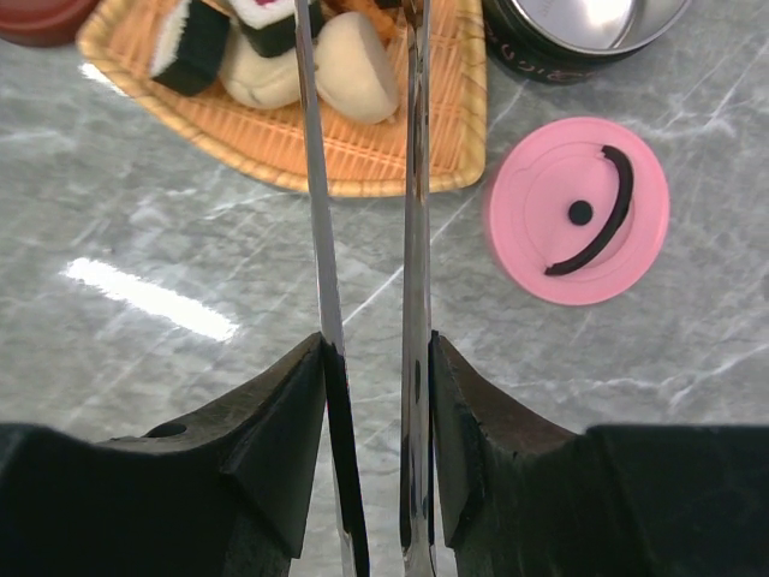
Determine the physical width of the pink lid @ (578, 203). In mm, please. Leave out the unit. 122
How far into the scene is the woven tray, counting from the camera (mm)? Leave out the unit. 287
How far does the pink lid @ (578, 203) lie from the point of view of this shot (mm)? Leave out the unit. 306
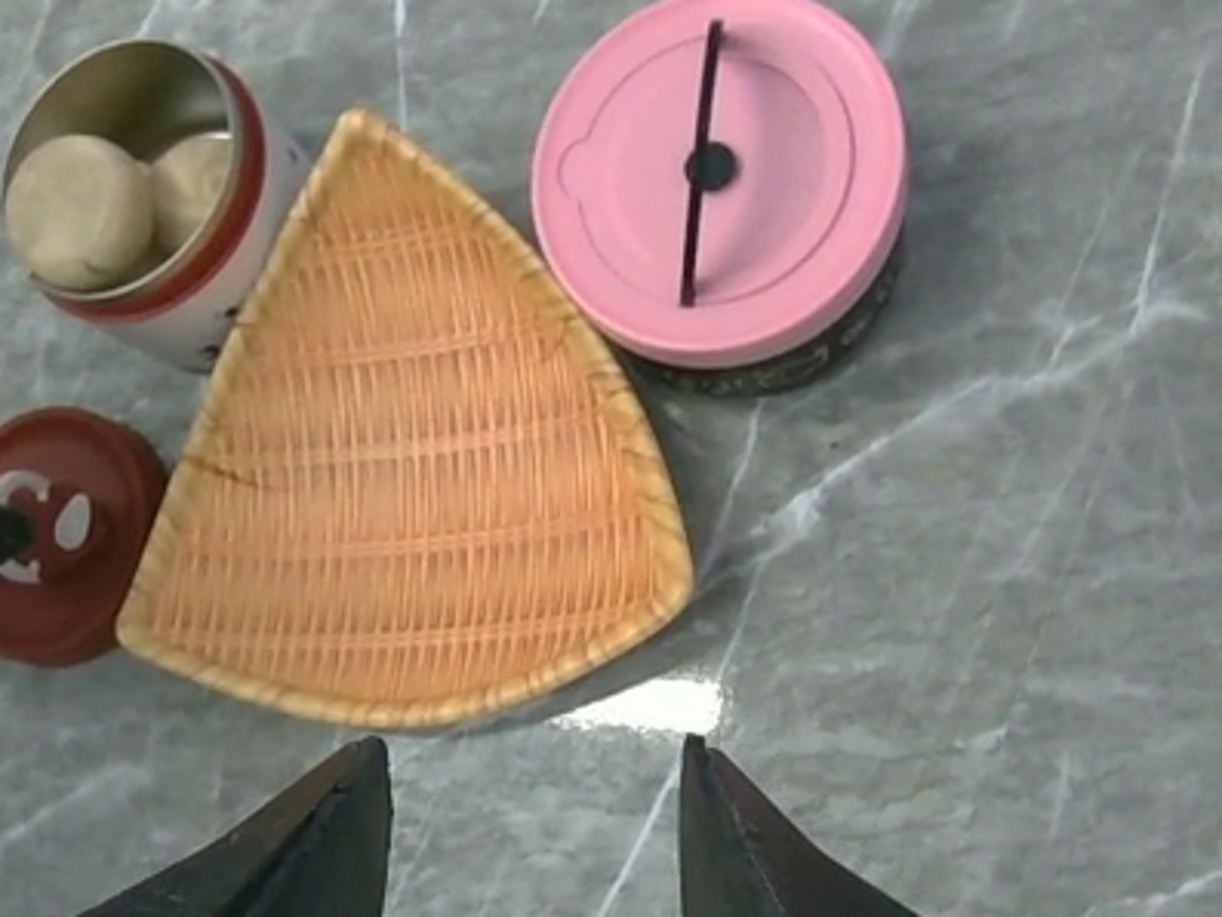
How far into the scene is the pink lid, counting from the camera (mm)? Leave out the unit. 383
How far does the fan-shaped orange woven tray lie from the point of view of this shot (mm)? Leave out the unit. 484
